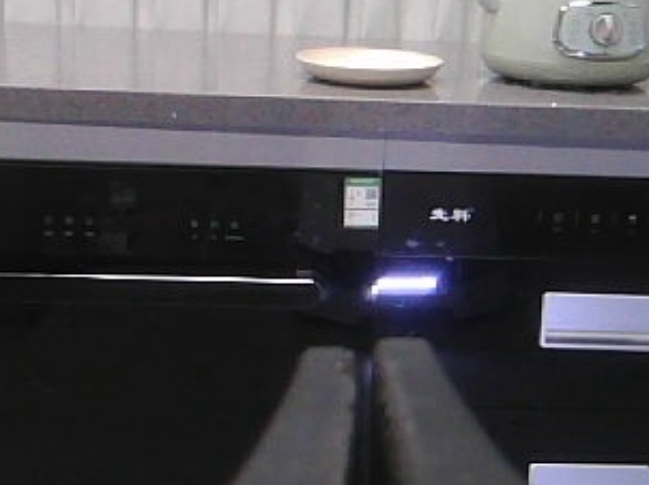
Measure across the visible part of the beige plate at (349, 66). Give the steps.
Real size: about 17.5 cm
Endpoints: (299, 64), (436, 71)
Size in pixels = sqrt((436 - 299)^2 + (71 - 64)^2) = 137 px
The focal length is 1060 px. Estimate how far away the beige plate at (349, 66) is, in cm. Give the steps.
Distance from the camera = focal length * real size / size in pixels = 1060 * 17.5 / 137 = 135.4 cm
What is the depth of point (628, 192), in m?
1.304
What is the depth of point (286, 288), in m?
1.279
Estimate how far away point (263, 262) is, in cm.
129.7
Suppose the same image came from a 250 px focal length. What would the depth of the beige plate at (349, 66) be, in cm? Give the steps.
Distance from the camera = focal length * real size / size in pixels = 250 * 17.5 / 137 = 31.9 cm
